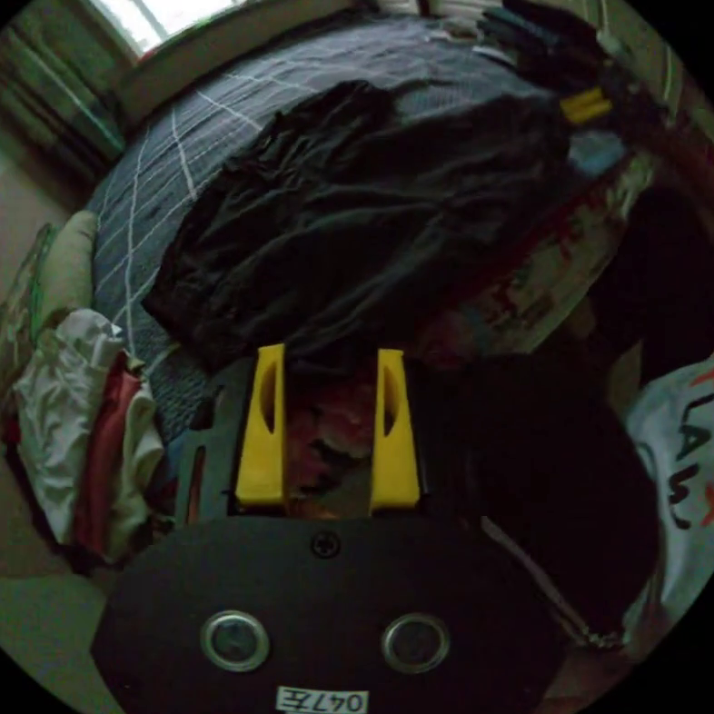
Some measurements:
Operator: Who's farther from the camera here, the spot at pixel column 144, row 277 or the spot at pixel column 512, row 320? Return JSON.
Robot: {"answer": "spot at pixel column 144, row 277"}
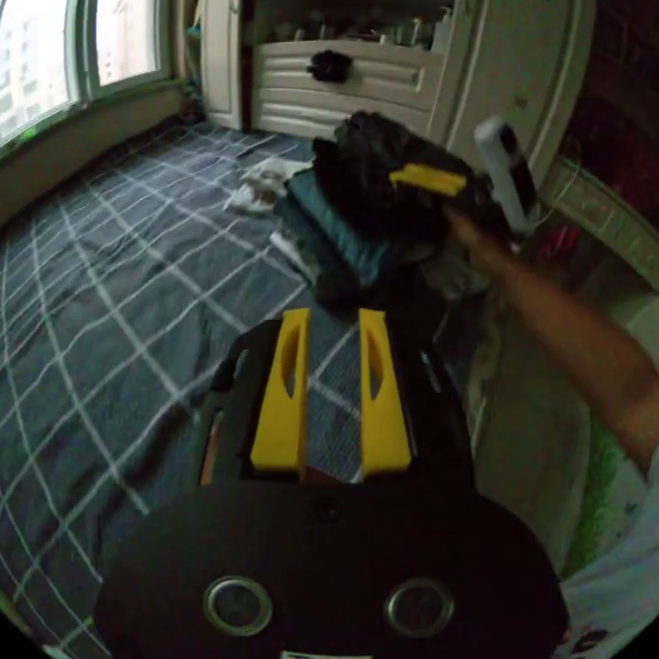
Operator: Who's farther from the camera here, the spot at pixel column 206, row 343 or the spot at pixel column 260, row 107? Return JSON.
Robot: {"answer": "spot at pixel column 260, row 107"}
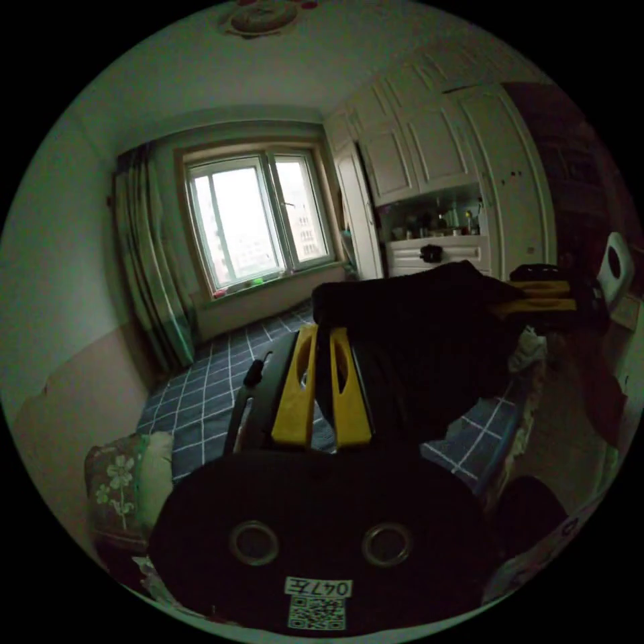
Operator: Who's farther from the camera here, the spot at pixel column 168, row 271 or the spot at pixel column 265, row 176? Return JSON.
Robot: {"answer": "spot at pixel column 265, row 176"}
